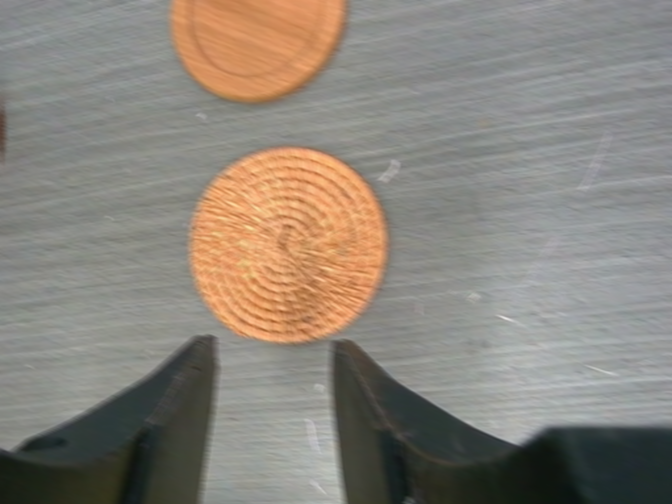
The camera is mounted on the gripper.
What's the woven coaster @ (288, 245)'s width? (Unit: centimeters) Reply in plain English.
The physical width of the woven coaster @ (288, 245) comes out to 9.9 centimetres.
